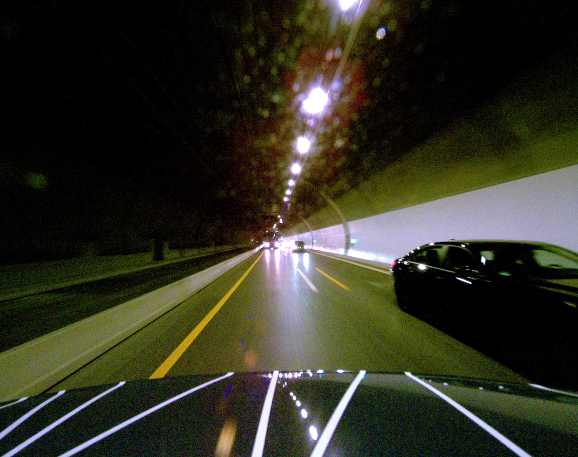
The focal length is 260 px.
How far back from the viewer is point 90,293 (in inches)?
334

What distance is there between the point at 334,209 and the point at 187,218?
15.4m

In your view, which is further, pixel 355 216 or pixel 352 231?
pixel 352 231

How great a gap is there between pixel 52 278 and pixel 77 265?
1.70 metres

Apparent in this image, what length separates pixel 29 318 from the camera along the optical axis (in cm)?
570

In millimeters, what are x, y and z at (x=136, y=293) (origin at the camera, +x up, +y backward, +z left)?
(-2229, -8510, 5295)

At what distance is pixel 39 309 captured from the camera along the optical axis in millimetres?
6560

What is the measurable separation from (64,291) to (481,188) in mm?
14815

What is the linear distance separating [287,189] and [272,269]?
17138mm

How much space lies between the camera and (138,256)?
17.9 metres

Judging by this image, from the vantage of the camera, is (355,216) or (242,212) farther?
(242,212)

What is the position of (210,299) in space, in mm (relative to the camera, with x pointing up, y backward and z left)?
(-2064, -7284, 2322)

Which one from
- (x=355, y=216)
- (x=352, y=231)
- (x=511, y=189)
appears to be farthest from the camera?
(x=352, y=231)

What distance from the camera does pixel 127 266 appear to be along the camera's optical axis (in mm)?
16095

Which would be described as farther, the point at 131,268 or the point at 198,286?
the point at 131,268

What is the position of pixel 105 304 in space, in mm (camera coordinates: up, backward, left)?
(-2156, -6932, 5237)

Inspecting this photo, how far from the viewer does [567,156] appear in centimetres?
598

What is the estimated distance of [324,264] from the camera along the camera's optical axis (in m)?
16.3

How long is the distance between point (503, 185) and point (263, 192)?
27.7 metres

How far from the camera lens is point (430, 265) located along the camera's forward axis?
6.23 metres

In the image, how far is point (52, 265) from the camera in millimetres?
10773

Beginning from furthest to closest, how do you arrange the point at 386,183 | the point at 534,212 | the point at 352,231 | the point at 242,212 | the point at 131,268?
1. the point at 242,212
2. the point at 352,231
3. the point at 131,268
4. the point at 386,183
5. the point at 534,212

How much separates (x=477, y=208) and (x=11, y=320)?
13.5 meters
